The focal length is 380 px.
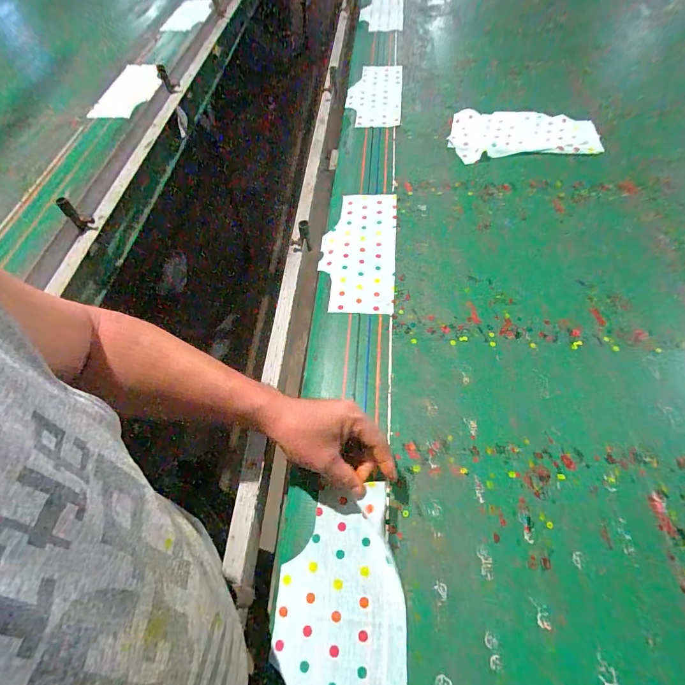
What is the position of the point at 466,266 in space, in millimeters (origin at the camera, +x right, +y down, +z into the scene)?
(210, -129, 636)

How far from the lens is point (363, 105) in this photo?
3.074 feet

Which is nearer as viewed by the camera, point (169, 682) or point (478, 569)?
point (169, 682)

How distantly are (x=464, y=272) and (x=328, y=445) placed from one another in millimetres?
387

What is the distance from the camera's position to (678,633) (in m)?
0.37

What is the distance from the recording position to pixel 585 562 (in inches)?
16.00

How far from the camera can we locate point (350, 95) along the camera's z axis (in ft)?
3.23

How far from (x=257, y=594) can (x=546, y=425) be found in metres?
0.40

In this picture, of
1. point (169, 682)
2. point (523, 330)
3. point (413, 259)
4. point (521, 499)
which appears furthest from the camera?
point (413, 259)

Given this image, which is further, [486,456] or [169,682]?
[486,456]

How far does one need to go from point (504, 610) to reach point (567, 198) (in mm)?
703

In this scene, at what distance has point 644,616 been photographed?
1.252 feet

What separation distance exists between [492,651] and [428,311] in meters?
0.42

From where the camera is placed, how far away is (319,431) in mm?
407

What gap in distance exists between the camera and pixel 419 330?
0.57 m

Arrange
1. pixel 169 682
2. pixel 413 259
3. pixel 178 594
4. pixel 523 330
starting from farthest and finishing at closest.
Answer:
pixel 413 259, pixel 523 330, pixel 178 594, pixel 169 682

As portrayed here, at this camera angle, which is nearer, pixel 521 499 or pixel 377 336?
pixel 521 499

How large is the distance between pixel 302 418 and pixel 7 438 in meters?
0.25

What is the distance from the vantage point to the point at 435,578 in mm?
404

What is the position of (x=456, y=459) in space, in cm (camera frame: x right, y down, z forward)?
(14.2, 14.5, 46.7)

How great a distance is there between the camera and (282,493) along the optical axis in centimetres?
42.8

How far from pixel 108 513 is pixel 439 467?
1.160 ft

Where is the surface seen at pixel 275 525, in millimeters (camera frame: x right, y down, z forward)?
(-75, 207, 426)
